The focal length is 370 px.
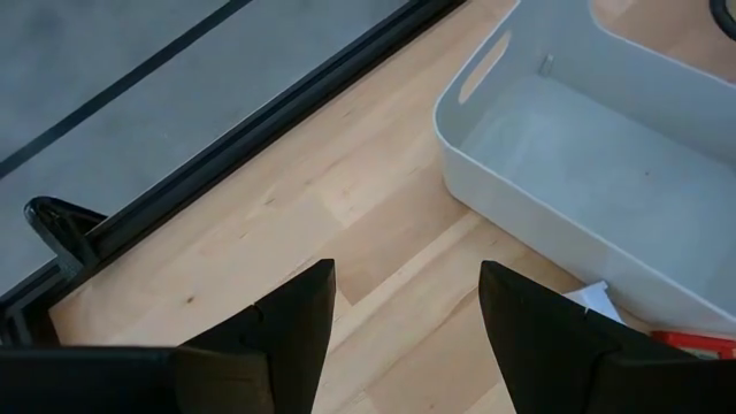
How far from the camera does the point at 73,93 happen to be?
152.8 centimetres

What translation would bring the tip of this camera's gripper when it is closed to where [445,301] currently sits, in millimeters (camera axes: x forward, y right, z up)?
(141, 40, -42)

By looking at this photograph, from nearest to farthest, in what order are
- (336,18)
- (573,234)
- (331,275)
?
(331,275) → (573,234) → (336,18)

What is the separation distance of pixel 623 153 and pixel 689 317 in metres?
0.128

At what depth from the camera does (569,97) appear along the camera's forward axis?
11.15 inches

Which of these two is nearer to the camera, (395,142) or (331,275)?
(331,275)

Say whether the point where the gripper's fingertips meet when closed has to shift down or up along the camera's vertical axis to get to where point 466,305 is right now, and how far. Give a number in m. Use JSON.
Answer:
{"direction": "down", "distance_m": 0.044}

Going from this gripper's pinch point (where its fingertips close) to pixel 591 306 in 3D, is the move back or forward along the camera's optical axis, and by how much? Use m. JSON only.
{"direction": "forward", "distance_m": 0.096}

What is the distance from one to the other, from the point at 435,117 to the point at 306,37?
145.5cm

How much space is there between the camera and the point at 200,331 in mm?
265

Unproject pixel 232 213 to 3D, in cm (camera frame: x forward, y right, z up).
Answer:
(29.2, -10.9, -0.2)

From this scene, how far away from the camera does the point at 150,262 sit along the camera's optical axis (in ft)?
0.940

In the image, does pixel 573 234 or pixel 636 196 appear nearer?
pixel 573 234

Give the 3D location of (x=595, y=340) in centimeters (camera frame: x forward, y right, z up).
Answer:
(6.1, 3.7, -2.2)

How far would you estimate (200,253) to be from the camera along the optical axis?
284 millimetres

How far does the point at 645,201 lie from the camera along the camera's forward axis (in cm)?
25.2

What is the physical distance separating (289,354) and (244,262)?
0.226m

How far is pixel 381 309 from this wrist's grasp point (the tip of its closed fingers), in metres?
0.153

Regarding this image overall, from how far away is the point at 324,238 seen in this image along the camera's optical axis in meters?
0.276

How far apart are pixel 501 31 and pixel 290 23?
1498mm

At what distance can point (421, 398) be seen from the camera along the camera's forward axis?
23.4 cm

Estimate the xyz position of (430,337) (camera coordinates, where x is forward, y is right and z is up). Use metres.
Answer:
(0.244, 0.039, -0.083)

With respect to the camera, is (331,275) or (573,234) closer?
(331,275)

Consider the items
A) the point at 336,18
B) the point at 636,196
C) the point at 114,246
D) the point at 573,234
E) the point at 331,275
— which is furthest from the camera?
the point at 336,18

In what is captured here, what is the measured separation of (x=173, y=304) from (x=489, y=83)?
10.94 inches

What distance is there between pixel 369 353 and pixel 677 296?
0.171 metres

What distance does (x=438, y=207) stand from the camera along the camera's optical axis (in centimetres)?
27.2
